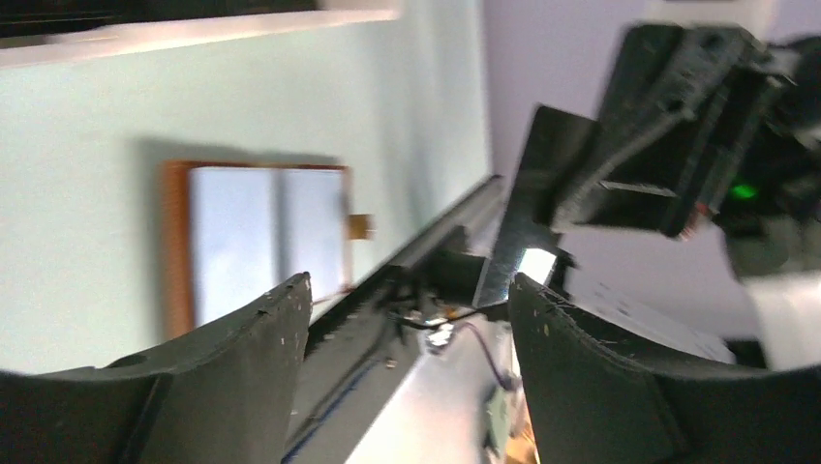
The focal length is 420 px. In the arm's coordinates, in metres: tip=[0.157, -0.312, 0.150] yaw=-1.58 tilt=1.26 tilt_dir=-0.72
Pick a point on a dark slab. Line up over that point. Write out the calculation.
Dark slab: pixel (532, 213)
Spot straight below the gripper: (171, 264)
Gap right in the image ≈ 0.054 m
Gap up in the image ≈ 0.024 m
Image right, in the arm's axes = (cos(yaw), sin(yaw)) = (cos(-1.58), sin(-1.58)) = (-0.009, -1.000)
Image up, in the arm's axes = (-sin(yaw), cos(yaw)) = (1.000, -0.009)
Move = gap right * image right + gap up * image up = 0.054 * (-0.009, -1.000) + 0.024 * (1.000, -0.009) = (0.024, -0.054) m
Target = tip + move = (0.157, -0.312) + (0.024, -0.054) = (0.181, -0.366) m
Length of the move = sqrt(0.024^2 + (-0.054)^2) = 0.059 m
Lined up before the move (within 0.02 m)? 0.059 >= 0.02, so no
